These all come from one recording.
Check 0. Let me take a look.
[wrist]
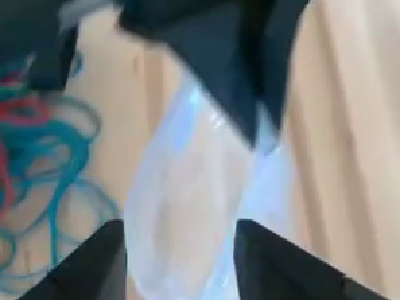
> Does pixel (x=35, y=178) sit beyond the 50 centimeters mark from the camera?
no
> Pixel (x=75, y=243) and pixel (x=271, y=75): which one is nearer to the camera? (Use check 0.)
pixel (x=271, y=75)
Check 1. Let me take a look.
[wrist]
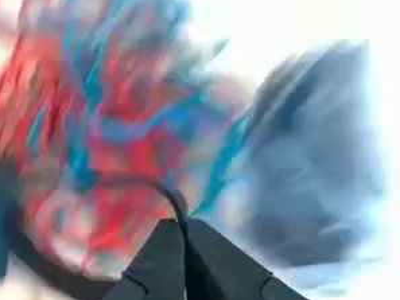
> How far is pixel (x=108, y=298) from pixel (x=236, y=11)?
26.3 centimeters
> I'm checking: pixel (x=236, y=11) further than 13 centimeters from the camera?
yes
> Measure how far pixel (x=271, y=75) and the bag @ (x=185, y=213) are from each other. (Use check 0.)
14.5 centimeters
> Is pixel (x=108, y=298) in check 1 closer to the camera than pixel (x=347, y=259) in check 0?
yes
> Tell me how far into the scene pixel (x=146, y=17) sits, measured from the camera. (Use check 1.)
26.8 centimeters
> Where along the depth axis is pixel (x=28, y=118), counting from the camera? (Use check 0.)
25.5 centimeters
